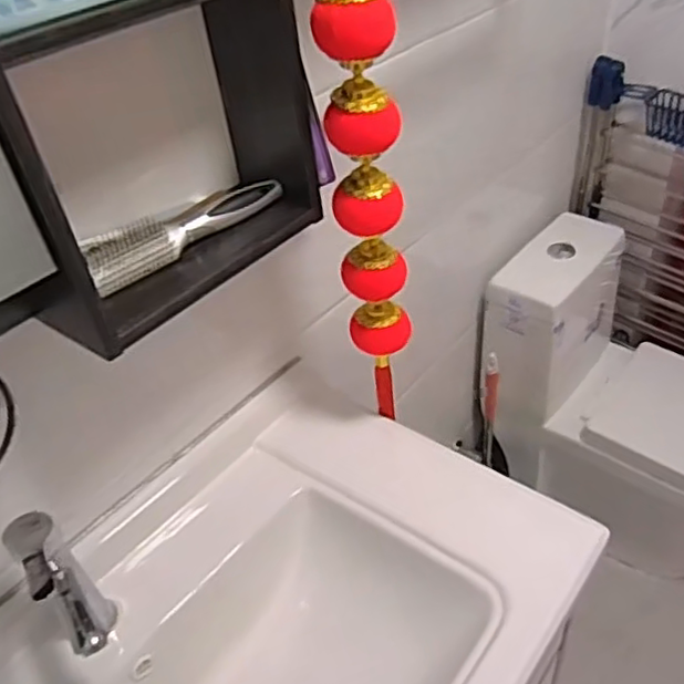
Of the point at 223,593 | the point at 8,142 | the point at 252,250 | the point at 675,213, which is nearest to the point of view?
the point at 8,142

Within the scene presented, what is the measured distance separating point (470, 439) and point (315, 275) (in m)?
0.67

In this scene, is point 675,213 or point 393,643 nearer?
point 393,643

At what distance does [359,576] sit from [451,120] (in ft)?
2.65

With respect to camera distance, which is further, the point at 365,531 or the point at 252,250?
the point at 365,531

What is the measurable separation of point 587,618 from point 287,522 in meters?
0.89

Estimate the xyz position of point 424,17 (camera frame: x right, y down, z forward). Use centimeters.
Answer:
(12.7, -47.5, 106.5)

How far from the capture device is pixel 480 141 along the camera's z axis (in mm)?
1331

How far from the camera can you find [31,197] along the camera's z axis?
20.49 inches

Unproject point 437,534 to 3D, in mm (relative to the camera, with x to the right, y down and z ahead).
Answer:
(115, 226, 823)

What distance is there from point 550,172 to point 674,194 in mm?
265

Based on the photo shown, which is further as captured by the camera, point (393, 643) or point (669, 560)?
point (669, 560)

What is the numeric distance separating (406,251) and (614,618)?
2.948 ft

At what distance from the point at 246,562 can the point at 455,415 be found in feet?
2.55

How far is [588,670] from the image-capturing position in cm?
138.5

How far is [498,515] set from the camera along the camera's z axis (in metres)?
0.82

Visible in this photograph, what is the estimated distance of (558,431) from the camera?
4.569 feet

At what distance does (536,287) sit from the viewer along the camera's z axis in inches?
51.91

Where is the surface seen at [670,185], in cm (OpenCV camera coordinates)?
(68.7, -32.8, 142.2)

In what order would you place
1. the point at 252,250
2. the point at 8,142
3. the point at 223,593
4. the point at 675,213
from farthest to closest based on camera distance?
the point at 675,213
the point at 223,593
the point at 252,250
the point at 8,142

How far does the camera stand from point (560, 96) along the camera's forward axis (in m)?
1.39

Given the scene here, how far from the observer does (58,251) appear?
0.55 meters

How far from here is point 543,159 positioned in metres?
1.44
